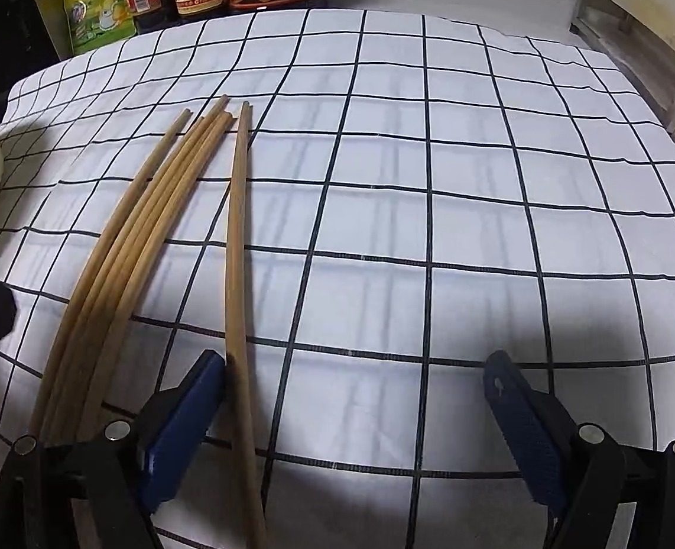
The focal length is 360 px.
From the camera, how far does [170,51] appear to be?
0.828ft

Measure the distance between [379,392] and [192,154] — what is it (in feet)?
0.503

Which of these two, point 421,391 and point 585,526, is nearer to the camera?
point 585,526

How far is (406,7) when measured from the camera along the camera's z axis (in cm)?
30.4

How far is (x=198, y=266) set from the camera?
0.475 feet

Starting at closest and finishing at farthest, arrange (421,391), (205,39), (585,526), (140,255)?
1. (585,526)
2. (421,391)
3. (140,255)
4. (205,39)

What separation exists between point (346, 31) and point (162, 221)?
19.7 cm

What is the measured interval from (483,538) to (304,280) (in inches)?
4.44

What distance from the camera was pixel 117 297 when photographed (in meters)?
0.136

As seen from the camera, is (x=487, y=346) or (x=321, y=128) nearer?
(x=487, y=346)

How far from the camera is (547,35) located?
277 mm

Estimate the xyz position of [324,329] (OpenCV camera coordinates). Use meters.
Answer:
(-0.005, 0.020, 0.128)

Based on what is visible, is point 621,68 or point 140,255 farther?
point 621,68

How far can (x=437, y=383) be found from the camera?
11.4cm

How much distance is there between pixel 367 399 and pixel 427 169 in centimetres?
11.0

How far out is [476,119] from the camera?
0.183 m

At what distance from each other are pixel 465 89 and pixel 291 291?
0.169 meters

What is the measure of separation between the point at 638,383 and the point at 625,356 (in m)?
0.013

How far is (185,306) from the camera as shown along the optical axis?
0.135m

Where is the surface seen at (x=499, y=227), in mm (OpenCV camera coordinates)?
(69, -20, 145)

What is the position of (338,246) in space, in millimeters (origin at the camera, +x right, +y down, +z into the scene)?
(0, -11, 146)

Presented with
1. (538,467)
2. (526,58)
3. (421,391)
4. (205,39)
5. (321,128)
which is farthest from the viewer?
(205,39)

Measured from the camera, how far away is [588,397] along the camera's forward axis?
0.103 m
